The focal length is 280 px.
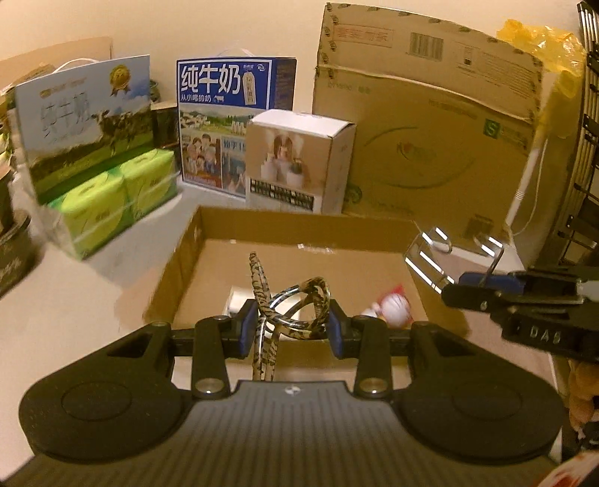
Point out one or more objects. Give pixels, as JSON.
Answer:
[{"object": "hair clip", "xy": [290, 305]}]

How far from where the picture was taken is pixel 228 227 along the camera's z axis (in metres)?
0.421

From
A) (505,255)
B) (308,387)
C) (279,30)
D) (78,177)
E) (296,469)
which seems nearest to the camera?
(296,469)

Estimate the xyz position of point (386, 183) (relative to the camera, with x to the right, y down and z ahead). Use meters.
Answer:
(0.170, -0.098, 0.480)

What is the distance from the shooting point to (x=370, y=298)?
0.366m

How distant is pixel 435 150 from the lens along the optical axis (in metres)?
0.410

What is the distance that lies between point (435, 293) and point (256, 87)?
1.390ft

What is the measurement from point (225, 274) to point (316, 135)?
0.741ft

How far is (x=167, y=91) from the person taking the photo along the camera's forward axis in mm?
1221

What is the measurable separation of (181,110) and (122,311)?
41.1 cm

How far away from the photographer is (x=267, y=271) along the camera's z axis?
15.49 inches

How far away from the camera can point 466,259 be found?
1.481 ft

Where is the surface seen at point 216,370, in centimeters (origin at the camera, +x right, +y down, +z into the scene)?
(-2.0, 3.6, 6.7)

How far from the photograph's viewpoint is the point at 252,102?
44.2 cm

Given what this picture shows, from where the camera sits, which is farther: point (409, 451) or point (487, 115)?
point (487, 115)

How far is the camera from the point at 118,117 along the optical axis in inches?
15.79

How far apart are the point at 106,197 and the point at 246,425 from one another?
453 mm

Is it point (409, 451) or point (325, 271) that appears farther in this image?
point (325, 271)
